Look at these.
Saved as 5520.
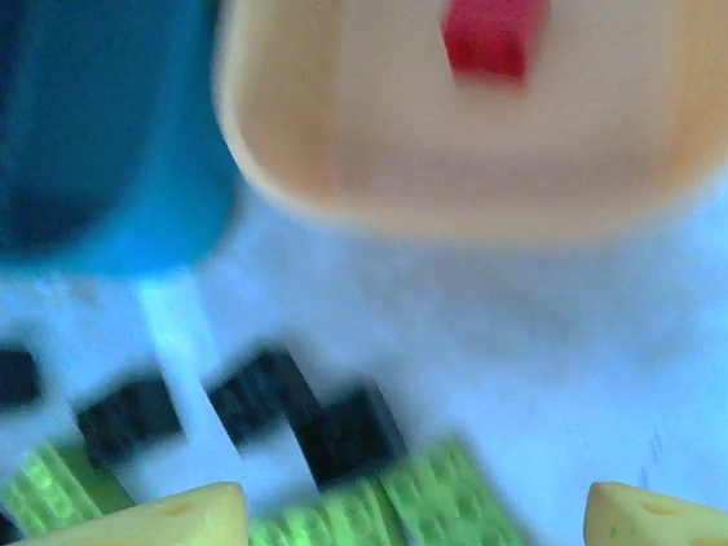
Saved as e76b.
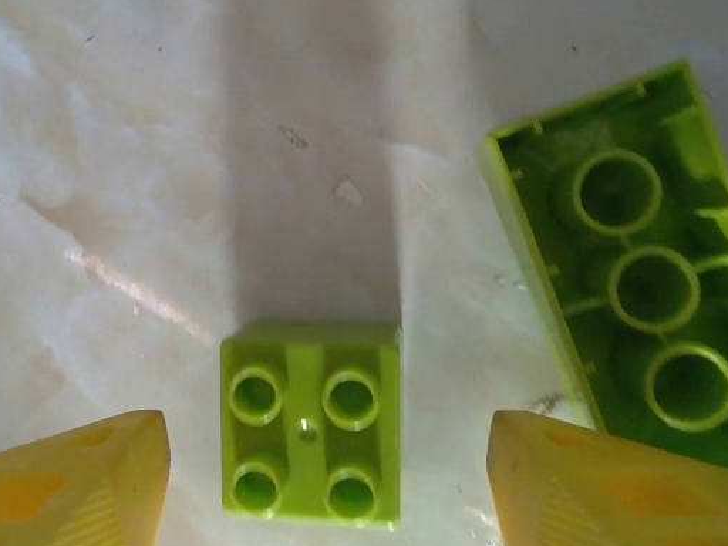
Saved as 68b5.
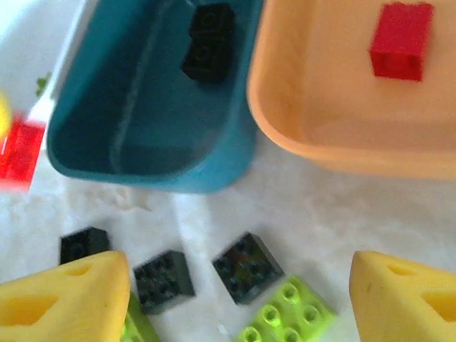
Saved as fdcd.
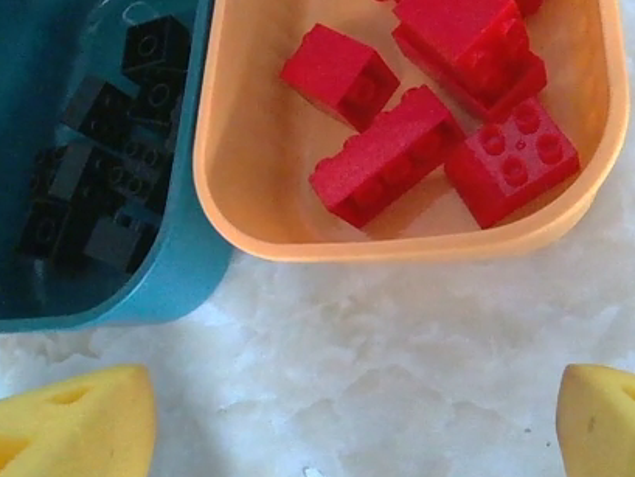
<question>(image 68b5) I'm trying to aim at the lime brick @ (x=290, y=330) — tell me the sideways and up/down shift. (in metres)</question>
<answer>0.03 m to the right, 0.11 m down.</answer>
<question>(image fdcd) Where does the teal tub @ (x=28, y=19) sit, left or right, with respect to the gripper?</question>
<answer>Left.</answer>
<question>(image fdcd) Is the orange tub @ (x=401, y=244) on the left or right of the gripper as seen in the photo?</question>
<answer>Right.</answer>
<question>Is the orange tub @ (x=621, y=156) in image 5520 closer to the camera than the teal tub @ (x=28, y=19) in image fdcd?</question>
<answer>Yes.</answer>
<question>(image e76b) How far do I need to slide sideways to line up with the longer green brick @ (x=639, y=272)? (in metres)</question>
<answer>0.05 m to the right.</answer>
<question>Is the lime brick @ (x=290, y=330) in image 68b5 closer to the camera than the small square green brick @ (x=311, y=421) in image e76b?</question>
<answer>No.</answer>
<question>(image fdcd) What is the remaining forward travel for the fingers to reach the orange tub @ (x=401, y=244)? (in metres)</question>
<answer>About 0.10 m.</answer>
